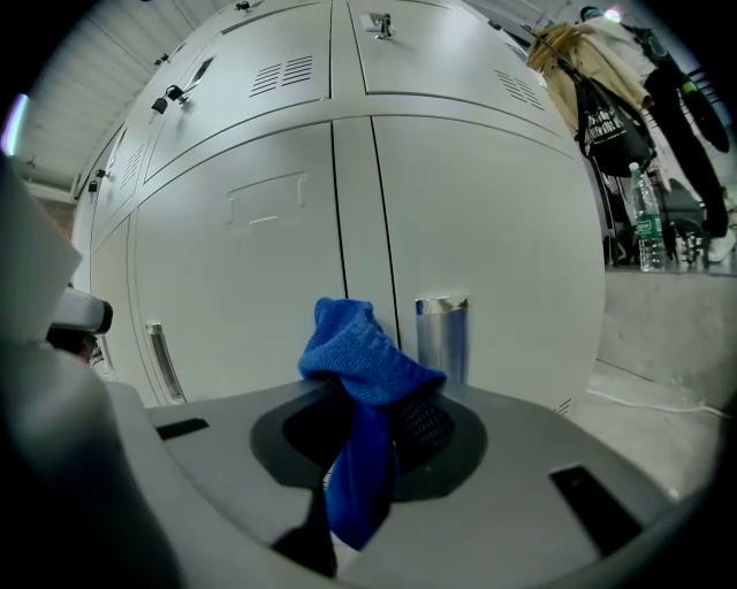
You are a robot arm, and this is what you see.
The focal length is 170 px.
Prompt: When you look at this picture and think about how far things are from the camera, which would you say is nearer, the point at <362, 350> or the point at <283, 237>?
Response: Should be the point at <362, 350>.

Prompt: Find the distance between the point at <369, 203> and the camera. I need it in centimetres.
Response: Approximately 11.4 cm.

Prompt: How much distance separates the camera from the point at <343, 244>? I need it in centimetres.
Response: Estimated at 11.6 cm.

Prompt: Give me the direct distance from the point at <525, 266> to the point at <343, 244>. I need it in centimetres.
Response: roughly 15.4 cm

